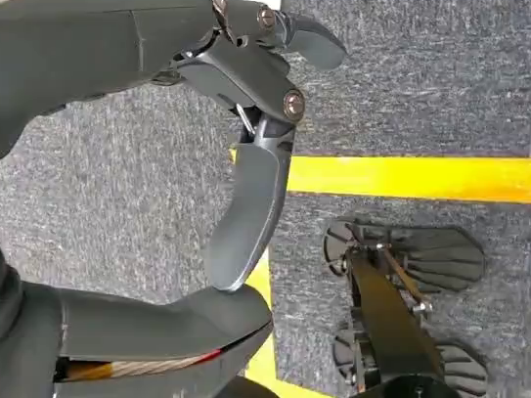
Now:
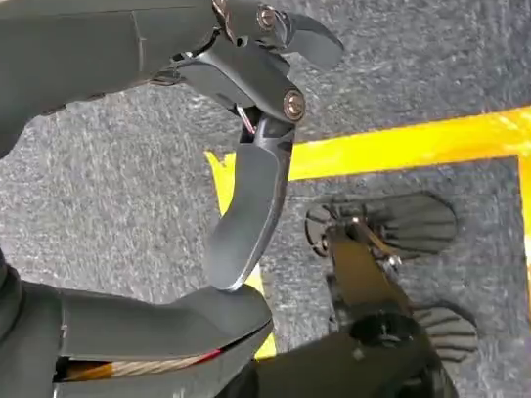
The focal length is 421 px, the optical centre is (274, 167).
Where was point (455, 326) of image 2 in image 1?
[466, 367]
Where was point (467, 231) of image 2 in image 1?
[494, 274]
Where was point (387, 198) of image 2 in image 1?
[414, 227]
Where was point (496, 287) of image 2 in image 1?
[515, 334]
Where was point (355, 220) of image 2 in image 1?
[379, 246]
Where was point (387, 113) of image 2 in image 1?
[428, 141]
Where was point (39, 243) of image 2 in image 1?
[48, 213]
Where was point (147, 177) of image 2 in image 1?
[166, 165]
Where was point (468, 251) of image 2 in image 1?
[491, 294]
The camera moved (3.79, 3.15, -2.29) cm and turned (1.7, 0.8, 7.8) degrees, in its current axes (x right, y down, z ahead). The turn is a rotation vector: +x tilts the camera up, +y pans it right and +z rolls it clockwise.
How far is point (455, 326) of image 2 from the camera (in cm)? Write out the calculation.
Same point in image 1: (466, 367)
Lens distortion: small
Corrected for the turn = (466, 367) rotated by (-1.7, -0.8, -7.8) degrees = (488, 353)
Shift in x = 488 - 455 = 33 px
Pixels from centre = 488 - 274 = 214 px
Depth = (focal length × move right - pixels from centre × move ahead) / shift = (421 × 3.79 - 214 × (-2.29)) / 33 = (1595.59 - (-490.06)) / 33 = 2085.65 / 33 = 63.2 cm
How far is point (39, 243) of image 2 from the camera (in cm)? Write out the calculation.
Same point in image 1: (48, 213)
Lens distortion: small
Corrected for the turn = (48, 213) rotated by (-1.7, -0.8, -7.8) degrees = (49, 257)
Shift in y = 257 - 243 = 14 px
Pixels from centre = 257 - 167 = 90 px
Depth = (focal length × move down - pixels from centre × move ahead) / shift = (421 × 3.15 - 90 × (-2.29)) / 14 = (1326.15 - (-206.1)) / 14 = 1532.25 / 14 = 109.4 cm
